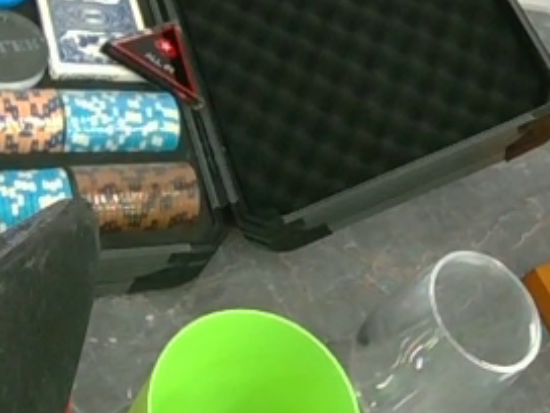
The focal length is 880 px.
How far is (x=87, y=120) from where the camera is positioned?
49.7cm

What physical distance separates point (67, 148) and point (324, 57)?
0.574 feet

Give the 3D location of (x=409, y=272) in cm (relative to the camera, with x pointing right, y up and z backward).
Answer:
(9.6, -4.6, -61.8)

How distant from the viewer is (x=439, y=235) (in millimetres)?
649

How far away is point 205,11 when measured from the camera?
1.969ft

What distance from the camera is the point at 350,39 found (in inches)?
22.26

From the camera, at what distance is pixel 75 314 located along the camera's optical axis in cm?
14.4

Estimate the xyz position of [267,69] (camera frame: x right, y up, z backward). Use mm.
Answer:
(-3, 90, -572)

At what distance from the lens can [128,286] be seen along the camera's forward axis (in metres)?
0.51

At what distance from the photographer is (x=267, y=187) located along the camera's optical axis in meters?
0.54

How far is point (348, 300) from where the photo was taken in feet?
1.91

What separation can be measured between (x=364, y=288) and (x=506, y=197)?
0.18m

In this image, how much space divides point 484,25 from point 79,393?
0.32 metres

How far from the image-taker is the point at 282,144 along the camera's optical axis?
54.6 centimetres

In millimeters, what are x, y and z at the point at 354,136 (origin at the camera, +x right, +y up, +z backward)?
(50, 44, -537)
